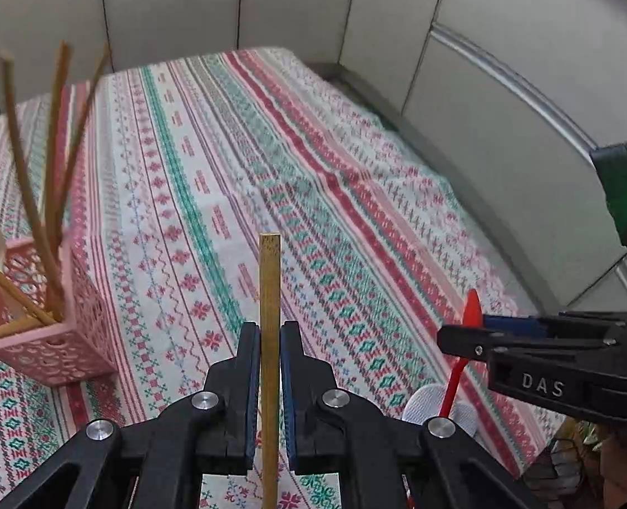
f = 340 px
measured distance the wooden chopstick near 269,292 to the pink perforated holder near 50,337	5.6 inches
farthest of the patterned tablecloth near 198,181 and the wooden chopstick near 269,292	the patterned tablecloth
real distance the spot at 256,267 to the patterned tablecloth near 198,181	5.2 inches
closer to camera (the spot at 534,266 vs the spot at 527,395)	the spot at 527,395
viewer distance to the pink perforated holder near 50,337	5.8 inches
camera depth of the spot at 272,33	37.7 inches
